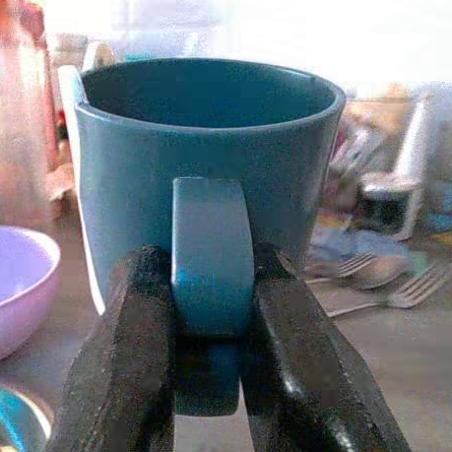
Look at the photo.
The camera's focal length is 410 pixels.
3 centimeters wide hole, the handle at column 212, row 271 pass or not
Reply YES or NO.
YES
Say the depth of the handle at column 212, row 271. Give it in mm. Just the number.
71
